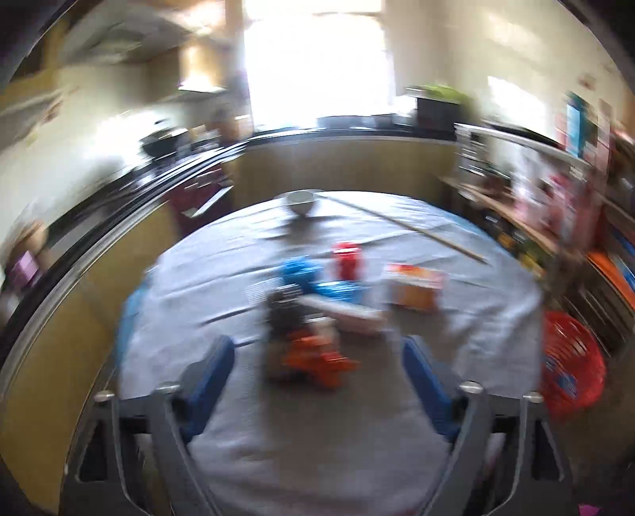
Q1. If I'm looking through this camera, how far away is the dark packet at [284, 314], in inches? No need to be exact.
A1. 12 inches.

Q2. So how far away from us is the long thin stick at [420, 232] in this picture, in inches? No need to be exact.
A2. 22 inches.

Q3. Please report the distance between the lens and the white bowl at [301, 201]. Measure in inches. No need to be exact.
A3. 27 inches.

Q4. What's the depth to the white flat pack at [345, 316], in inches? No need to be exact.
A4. 13 inches.

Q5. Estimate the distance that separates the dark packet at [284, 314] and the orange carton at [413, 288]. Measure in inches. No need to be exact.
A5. 8 inches.

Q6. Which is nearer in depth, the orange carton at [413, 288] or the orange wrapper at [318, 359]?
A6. The orange wrapper.

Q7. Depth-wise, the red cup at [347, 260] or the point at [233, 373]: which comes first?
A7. The point at [233, 373].

